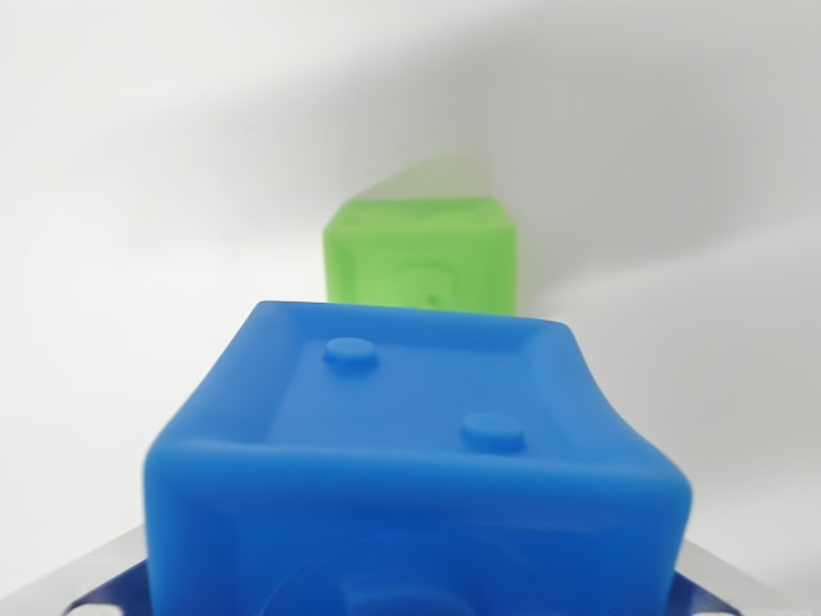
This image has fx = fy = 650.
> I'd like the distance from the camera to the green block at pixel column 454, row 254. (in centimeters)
19
